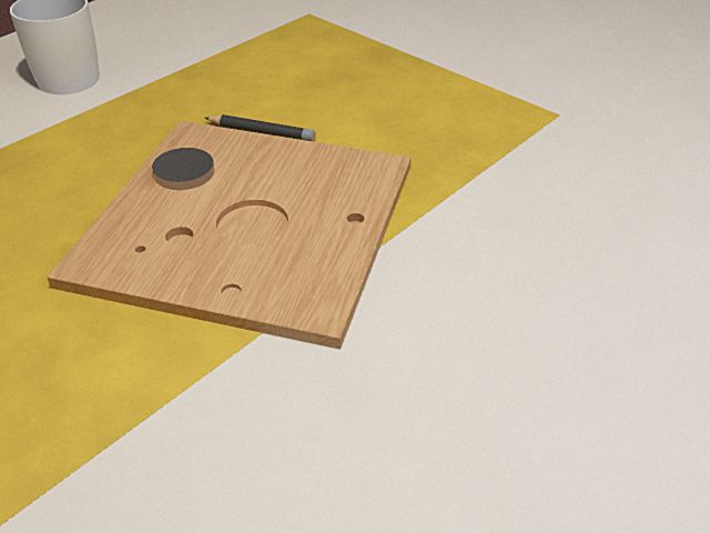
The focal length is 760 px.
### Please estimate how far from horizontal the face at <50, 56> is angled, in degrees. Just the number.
87

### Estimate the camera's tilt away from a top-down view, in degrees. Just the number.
48

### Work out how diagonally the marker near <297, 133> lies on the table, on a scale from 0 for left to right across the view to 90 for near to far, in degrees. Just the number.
17

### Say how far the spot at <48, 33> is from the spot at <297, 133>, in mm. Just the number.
236

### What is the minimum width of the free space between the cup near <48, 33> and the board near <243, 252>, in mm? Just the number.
121

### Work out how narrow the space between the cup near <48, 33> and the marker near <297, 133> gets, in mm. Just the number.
131

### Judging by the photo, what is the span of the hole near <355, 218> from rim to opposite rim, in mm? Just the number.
13

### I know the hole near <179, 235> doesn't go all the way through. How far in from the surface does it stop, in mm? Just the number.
7

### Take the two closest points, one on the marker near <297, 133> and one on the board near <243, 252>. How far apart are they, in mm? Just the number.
9

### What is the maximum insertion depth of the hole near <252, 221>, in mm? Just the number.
6

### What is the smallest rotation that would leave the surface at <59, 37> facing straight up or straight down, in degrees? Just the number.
89

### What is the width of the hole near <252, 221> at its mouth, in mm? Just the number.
52

